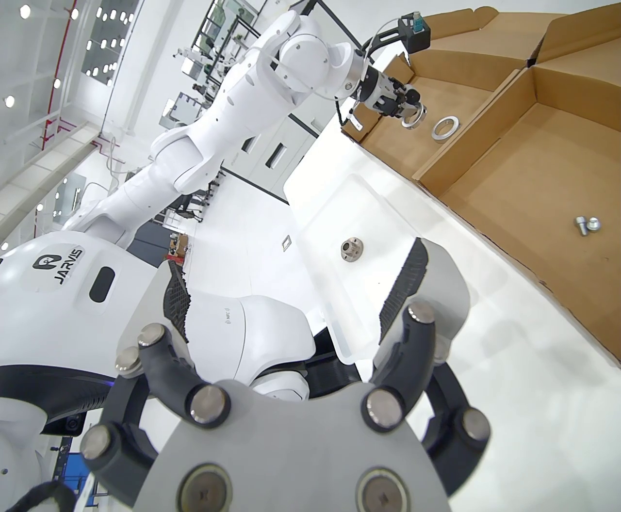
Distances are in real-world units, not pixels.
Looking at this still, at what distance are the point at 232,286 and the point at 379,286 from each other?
2.706m

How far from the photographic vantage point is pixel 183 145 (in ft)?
1.388

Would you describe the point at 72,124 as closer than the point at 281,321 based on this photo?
No

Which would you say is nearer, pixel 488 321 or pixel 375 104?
pixel 488 321

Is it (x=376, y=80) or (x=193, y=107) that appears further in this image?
(x=193, y=107)

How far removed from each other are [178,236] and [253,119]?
5079 millimetres

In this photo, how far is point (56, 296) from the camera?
0.303m

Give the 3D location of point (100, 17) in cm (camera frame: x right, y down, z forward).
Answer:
(-384.2, -460.6, 415.6)

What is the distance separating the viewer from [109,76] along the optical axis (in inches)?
192.06

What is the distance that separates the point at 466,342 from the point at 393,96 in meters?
0.416

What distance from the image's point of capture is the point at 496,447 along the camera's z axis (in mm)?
234

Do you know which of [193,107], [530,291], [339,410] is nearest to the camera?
[339,410]

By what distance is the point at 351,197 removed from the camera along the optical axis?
58.3 cm

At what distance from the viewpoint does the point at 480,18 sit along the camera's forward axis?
489mm

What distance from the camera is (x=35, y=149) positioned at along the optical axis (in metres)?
4.747

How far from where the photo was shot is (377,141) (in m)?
0.570

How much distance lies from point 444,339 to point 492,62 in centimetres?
50.0

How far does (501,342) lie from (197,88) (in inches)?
241.41

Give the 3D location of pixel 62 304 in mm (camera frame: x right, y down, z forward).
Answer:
(-312, 77, 303)

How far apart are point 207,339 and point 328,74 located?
50.6 cm

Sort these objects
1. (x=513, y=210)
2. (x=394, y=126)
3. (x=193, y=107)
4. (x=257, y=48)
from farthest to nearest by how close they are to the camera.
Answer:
(x=193, y=107) > (x=394, y=126) > (x=257, y=48) > (x=513, y=210)

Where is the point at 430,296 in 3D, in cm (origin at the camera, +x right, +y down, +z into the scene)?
(4.6, 1.7, 7.7)

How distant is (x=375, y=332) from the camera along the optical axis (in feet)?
1.348
